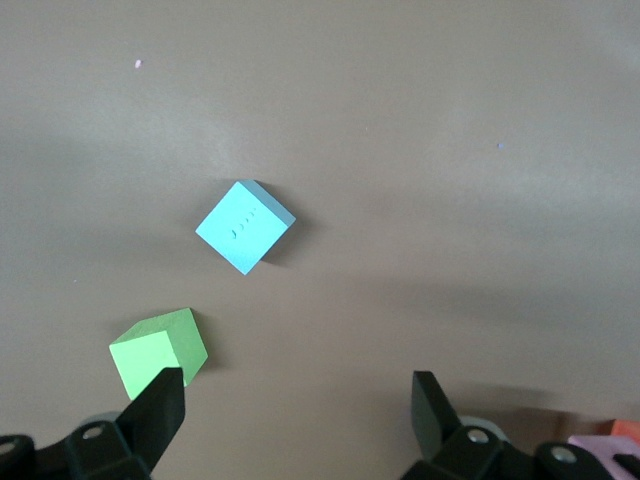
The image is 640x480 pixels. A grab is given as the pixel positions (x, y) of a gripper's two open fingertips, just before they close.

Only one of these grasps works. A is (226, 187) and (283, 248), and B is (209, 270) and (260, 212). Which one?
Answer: A

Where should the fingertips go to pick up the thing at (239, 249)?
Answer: [[217, 195], [281, 253]]

